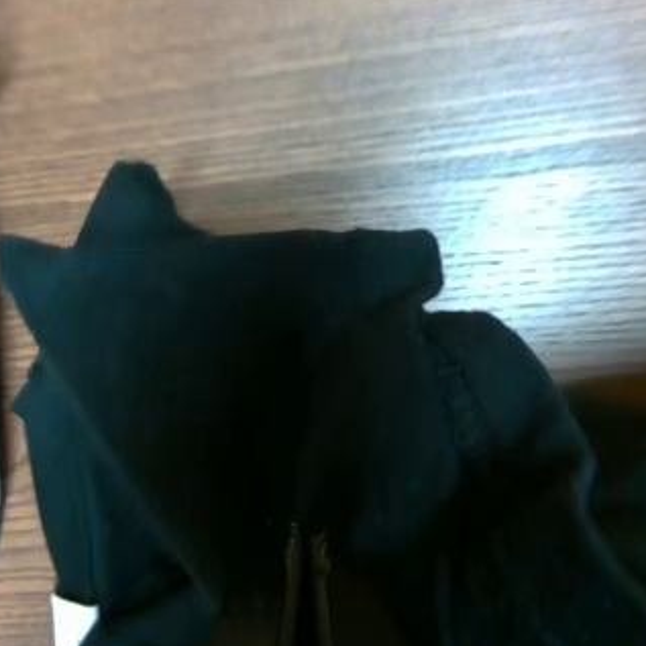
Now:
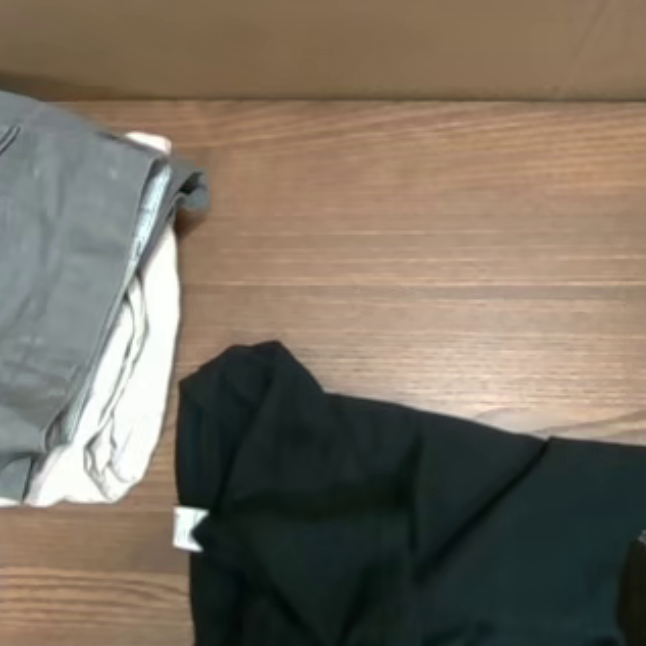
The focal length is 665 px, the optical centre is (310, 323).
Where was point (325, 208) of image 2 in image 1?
[227, 20]
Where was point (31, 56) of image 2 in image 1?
out of view
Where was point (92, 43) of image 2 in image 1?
out of view
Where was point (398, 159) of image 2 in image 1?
out of view
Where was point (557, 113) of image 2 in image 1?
out of view
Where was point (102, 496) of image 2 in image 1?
out of view
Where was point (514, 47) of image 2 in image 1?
out of view
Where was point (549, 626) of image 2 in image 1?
out of view
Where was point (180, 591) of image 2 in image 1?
out of view
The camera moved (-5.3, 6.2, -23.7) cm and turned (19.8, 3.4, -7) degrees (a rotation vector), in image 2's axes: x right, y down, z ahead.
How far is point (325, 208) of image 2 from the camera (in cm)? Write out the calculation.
In image 1: (227, 20)
Lens distortion: small
With the camera's turn undone = (227, 20) rotated by (-19.8, -3.4, 7) degrees = (217, 257)
Shift in x = 217 - 325 = -108 px
Pixels from centre = 217 - 310 = -93 px
Depth = (focal length * move right - pixels from centre * move ahead) / shift = (665 * (-5.3) - (-93) * (-23.7)) / (-108) = (-3524.5 - 2204.1) / (-108) = -5728.6 / (-108) = 53.0 cm
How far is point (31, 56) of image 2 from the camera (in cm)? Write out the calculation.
In image 1: out of view, so can't triangulate
Depth by eye: about 50.6 cm
